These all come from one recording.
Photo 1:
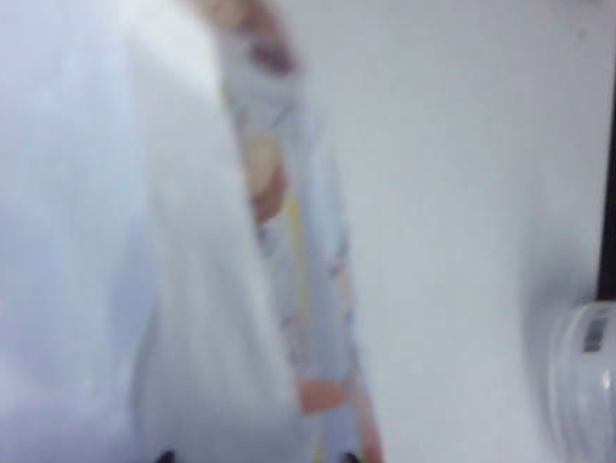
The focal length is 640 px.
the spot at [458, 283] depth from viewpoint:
0.245 meters
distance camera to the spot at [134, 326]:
0.151 meters
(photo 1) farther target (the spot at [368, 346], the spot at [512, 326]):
The spot at [512, 326]
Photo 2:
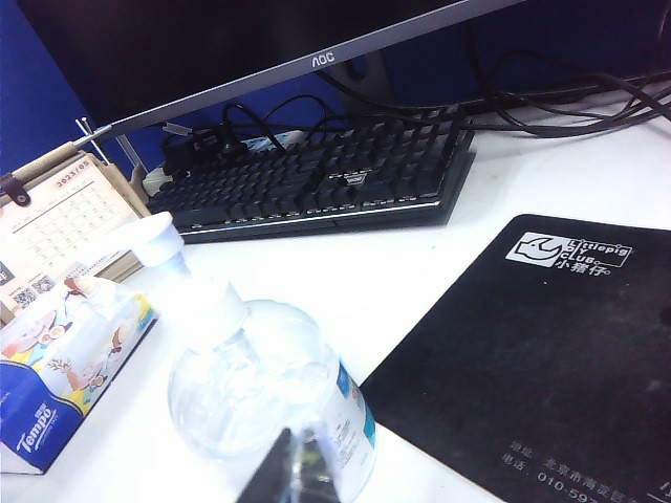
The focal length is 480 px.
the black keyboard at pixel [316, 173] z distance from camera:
0.494 meters
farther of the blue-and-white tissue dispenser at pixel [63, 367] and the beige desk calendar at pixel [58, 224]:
The beige desk calendar
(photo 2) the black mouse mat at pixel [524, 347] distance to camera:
0.276 meters
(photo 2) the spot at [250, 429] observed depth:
0.200 meters
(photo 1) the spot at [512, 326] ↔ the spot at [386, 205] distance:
0.084 meters
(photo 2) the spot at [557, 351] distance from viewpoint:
0.266 meters
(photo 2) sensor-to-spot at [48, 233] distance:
0.518 meters
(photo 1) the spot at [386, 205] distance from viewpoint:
0.225 meters
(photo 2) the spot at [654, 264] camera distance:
0.291 meters
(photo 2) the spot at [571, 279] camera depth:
0.306 meters
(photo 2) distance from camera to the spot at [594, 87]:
0.482 meters
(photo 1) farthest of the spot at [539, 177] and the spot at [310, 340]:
The spot at [539, 177]
